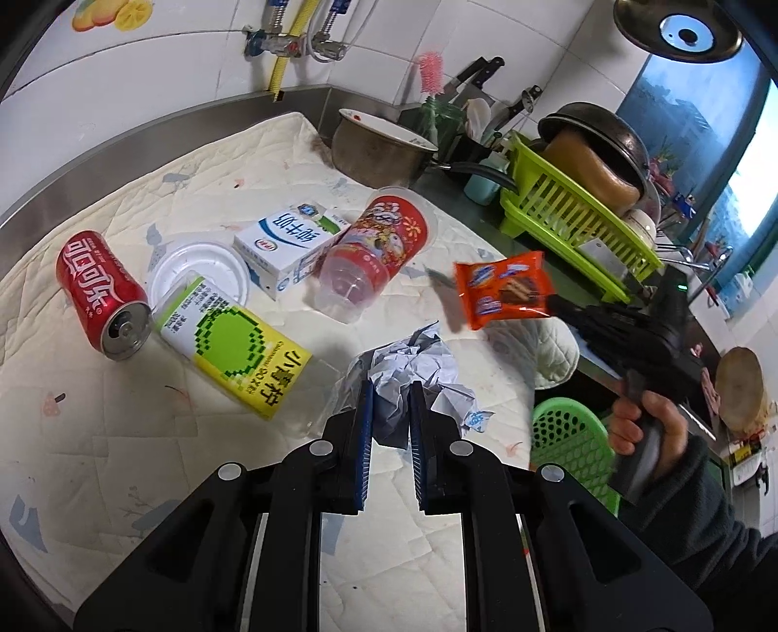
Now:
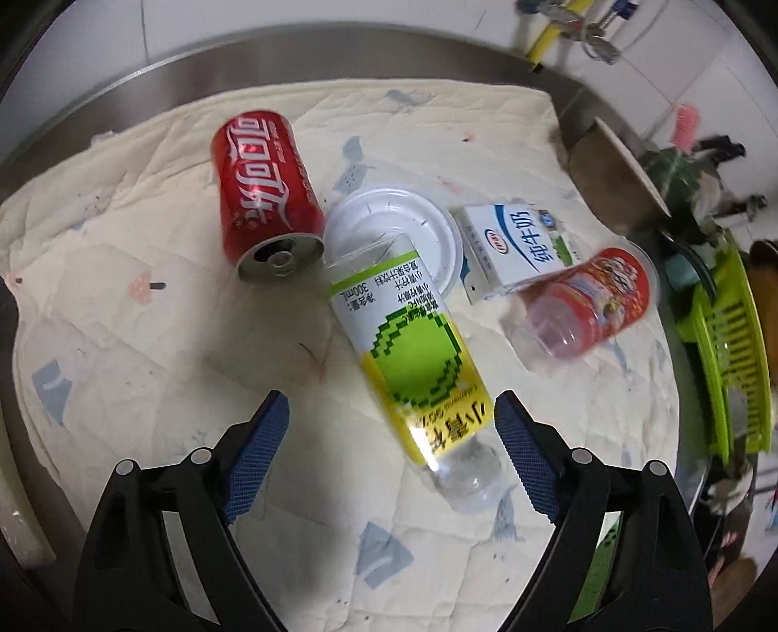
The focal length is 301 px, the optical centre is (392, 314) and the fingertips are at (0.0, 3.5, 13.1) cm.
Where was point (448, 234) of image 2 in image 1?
[233, 260]
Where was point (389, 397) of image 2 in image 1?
[223, 378]
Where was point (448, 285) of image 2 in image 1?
[246, 294]
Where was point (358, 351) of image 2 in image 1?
[191, 358]
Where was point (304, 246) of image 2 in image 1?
[138, 313]
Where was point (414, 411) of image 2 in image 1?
[244, 377]
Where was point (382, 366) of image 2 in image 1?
[208, 358]
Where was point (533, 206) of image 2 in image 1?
[292, 206]
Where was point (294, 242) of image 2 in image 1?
[130, 313]
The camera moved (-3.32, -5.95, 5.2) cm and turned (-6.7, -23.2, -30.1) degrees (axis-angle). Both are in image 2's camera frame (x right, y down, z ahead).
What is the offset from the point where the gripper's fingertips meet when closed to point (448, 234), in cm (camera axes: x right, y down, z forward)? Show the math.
Match in image 1: (233, 260)
Lens distortion: too large to triangulate
Estimated depth ≈ 21.0 cm
Right of the camera ≈ 4.0 cm
Down from the camera ≈ -5.7 cm
Offset = (right, down, depth) − fingertips = (4.0, -5.7, 21.0) − (0.0, 3.5, 13.1) = (4.0, -9.2, 7.9) cm
Between the fingers? no
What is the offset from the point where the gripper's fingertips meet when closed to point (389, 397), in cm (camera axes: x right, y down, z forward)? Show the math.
Match in image 1: (223, 378)
Lens distortion: significant, but it mostly cancels in the depth
With the camera's turn undone = (223, 378) rotated by (6.7, 23.2, 30.1) degrees = (356, 286)
Shift in y = 286 − 397 = -111 px
Pixels from centre = 286 − 314 = -28 px
Depth = (focal length × move down − pixels from centre × move ahead) / shift = (301 × (-5.95) − (-28) × 5.2) / (-111) = (-1790.95 − (-145.6)) / (-111) = -1645.35 / (-111) = 14.8 cm
Right of the camera = (x − centre x) × depth / focal length = (389 − 392) × 14.8 / 301 = -0.1 cm
Down from the camera = (y − centre y) × depth / focal length = (397 − 314) × 14.8 / 301 = 4.1 cm
Offset = (right, down, depth) − fingertips = (-0.1, 4.1, 14.8) − (0.0, 3.5, 13.1) = (-0.1, 0.6, 1.7) cm
Between the fingers? maybe
